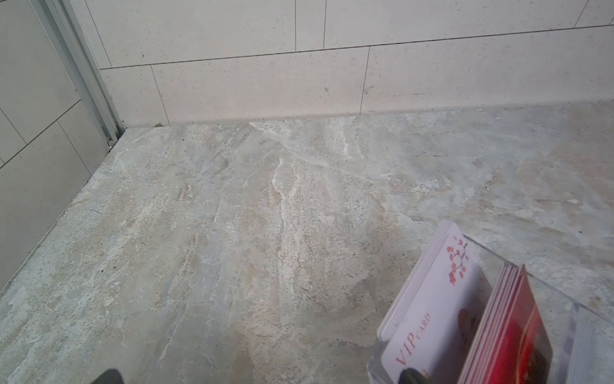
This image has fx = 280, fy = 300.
### is the credit cards at <439, 316> nearer to camera compared to the spot at pixel <341, 268>
yes

### is the spot at pixel <322, 214> nearer to camera compared to the spot at pixel <480, 56>
yes

### is the spot at pixel <470, 46> nearer to camera compared to the spot at pixel <221, 150>
no

### is the spot at pixel <524, 4> nearer to camera compared to the spot at pixel <19, 183>
no

